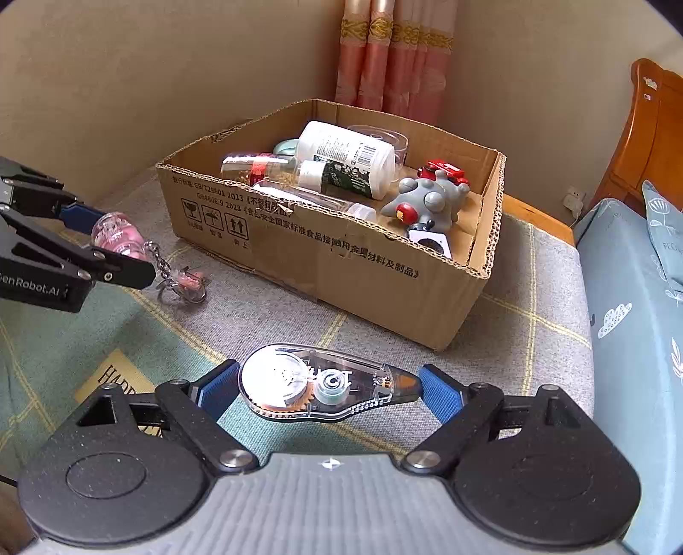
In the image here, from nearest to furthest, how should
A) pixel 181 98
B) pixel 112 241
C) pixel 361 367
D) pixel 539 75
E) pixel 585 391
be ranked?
pixel 361 367
pixel 112 241
pixel 585 391
pixel 181 98
pixel 539 75

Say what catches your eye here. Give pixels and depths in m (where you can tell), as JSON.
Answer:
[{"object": "red toy", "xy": [450, 170]}, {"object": "small pink trinket", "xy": [190, 282], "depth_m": 0.216}, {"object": "grey-and-green checked blanket", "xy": [278, 308], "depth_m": 0.230}]

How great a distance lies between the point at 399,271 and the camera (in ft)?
0.575

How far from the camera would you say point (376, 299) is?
0.200m

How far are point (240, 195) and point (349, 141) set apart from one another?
0.122m

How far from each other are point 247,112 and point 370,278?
480mm

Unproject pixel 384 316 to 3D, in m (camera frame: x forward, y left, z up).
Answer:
(0.207, -0.036, -0.015)

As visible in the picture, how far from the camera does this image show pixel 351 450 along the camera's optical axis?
0.166m

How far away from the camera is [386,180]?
0.270 m

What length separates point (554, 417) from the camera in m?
0.071

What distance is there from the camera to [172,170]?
207 millimetres

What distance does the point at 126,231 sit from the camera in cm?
16.8

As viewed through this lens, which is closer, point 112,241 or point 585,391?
point 112,241

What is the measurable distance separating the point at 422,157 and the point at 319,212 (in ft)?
0.815

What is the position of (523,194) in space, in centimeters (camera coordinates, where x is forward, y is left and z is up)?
(115.8, -84.7, 43.4)

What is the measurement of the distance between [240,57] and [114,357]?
1.619 feet

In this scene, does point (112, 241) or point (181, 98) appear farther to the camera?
point (181, 98)

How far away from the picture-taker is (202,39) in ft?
1.069
